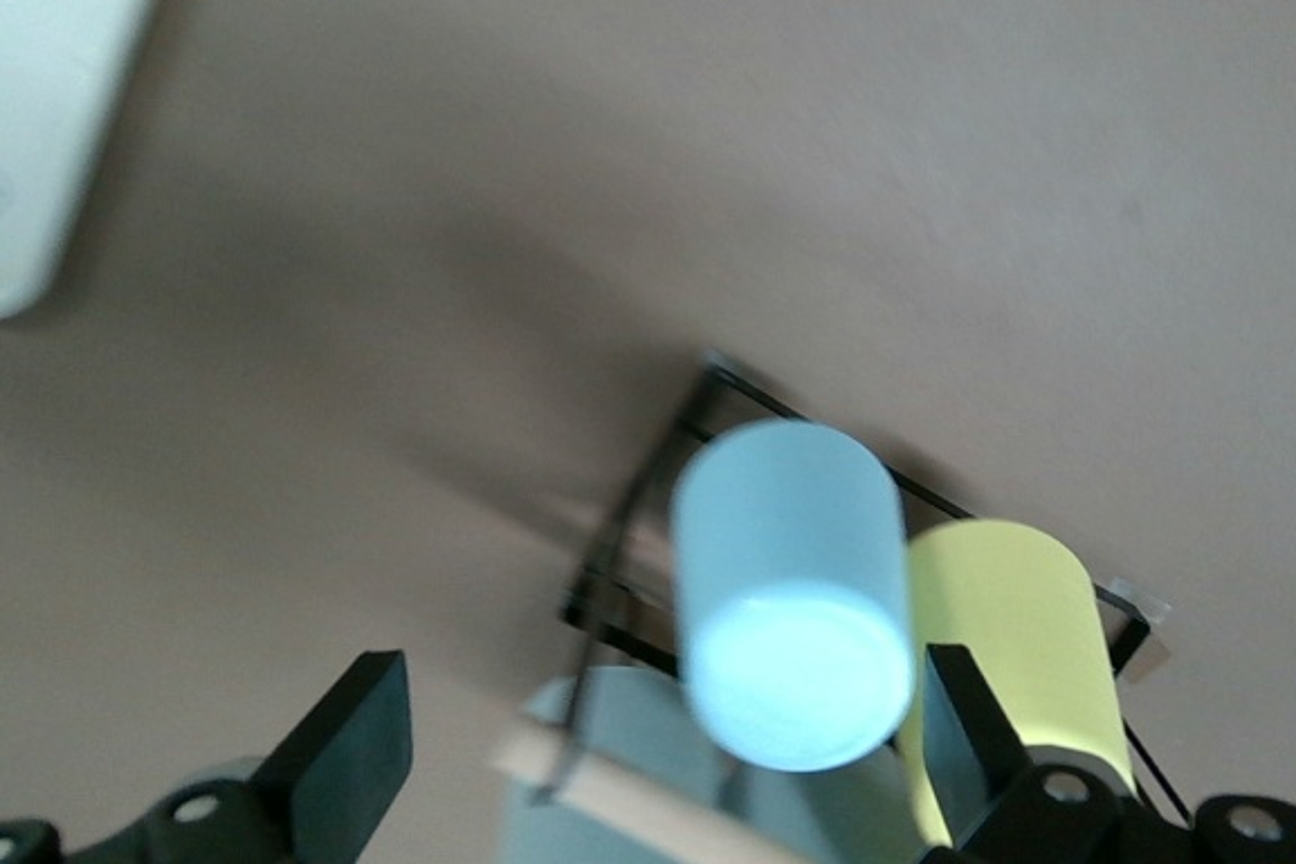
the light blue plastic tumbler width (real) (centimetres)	6.1
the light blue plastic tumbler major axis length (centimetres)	10.1
